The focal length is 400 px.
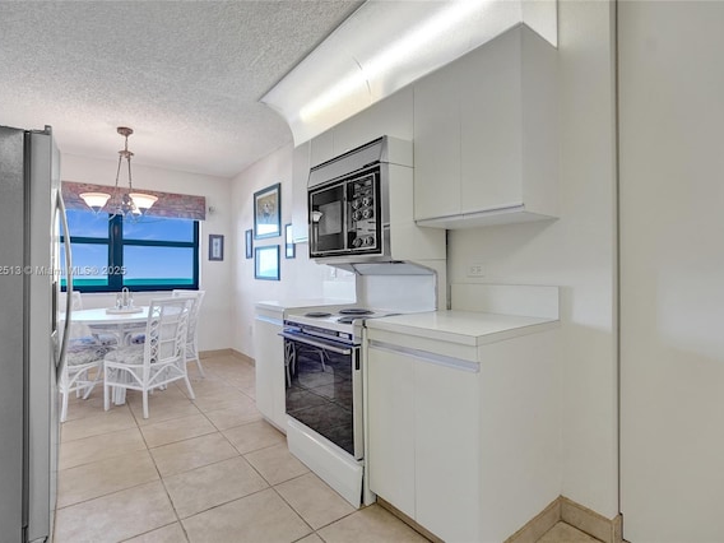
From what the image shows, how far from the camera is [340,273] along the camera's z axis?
132 inches

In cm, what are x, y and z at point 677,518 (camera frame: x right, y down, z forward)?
(130, 101, 160)

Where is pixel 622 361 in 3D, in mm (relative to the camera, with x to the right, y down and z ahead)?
(1168, 402, 1748)

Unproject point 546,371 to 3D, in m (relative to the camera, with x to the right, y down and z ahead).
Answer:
(0.86, 0.47, 1.83)

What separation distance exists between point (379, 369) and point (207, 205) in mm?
4393

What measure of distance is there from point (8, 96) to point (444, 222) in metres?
3.45

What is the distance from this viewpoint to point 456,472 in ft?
5.11

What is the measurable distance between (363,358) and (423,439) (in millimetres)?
494

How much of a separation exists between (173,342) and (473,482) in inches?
116

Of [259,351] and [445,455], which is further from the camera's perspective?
[259,351]

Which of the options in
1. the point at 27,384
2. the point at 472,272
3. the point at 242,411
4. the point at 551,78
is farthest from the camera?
the point at 242,411

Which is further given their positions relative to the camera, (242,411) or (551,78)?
(242,411)

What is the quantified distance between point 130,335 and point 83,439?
4.06 feet

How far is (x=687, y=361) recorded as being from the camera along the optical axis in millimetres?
1570

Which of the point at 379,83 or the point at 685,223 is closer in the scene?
the point at 685,223

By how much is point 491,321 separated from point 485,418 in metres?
0.48

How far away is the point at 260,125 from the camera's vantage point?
12.3 ft

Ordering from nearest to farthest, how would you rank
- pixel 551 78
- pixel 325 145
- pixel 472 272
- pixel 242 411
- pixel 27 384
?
pixel 27 384 → pixel 551 78 → pixel 472 272 → pixel 325 145 → pixel 242 411

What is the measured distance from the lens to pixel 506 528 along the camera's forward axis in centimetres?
160

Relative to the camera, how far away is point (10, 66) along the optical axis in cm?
267

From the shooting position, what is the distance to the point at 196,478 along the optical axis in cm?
232

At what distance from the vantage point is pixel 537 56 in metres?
1.75

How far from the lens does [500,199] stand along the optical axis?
5.67ft
